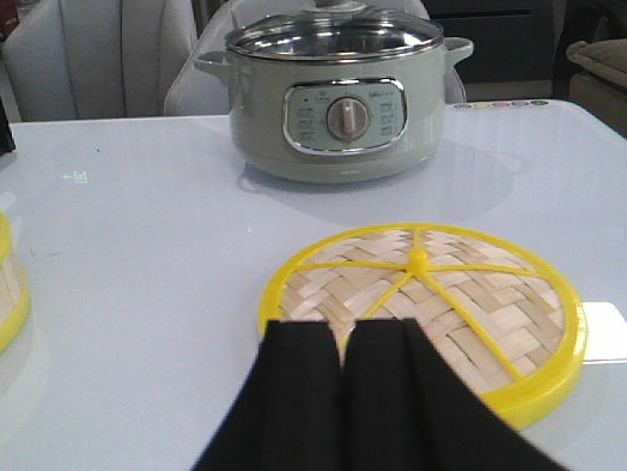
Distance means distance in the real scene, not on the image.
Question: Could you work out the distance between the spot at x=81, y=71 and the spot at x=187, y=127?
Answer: 83.3 cm

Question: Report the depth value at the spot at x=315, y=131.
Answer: I'd say 56.2 cm.

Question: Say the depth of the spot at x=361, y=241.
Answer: Its depth is about 46.4 cm.

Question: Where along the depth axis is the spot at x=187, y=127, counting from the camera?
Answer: Around 82.7 cm.

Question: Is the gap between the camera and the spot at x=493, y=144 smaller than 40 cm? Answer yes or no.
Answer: no

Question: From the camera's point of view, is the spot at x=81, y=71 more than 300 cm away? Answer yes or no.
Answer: no

